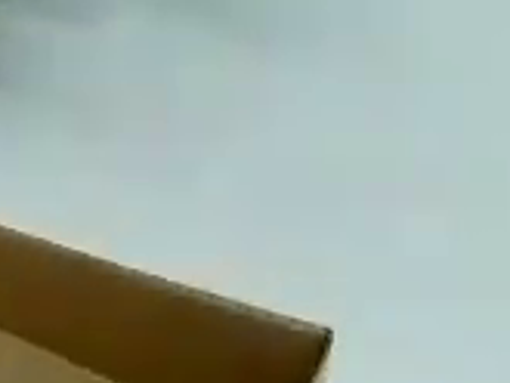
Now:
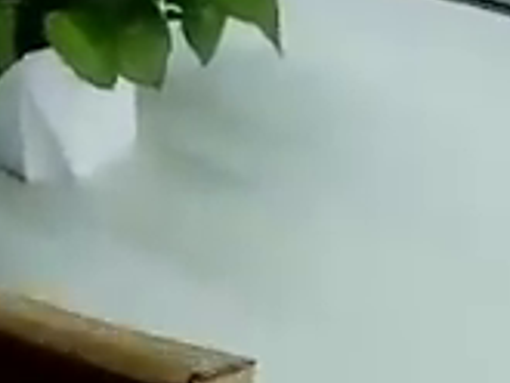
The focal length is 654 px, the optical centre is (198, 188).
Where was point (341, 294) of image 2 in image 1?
[421, 59]
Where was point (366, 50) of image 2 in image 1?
out of view
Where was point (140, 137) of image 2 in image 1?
out of view
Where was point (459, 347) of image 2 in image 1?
out of view
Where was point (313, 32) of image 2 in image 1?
out of view
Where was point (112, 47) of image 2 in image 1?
out of view
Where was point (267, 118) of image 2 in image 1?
out of view
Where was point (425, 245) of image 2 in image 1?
out of view
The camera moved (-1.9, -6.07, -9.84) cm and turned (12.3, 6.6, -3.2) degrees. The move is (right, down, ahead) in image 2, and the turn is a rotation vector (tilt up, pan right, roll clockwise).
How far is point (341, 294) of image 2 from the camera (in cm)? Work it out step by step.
In image 1: (421, 59)
Lens distortion: too large to triangulate
Depth by eye ≈ 41.4 cm
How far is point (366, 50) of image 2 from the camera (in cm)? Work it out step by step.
In image 1: out of view, so can't triangulate
Depth by eye ≈ 70.0 cm
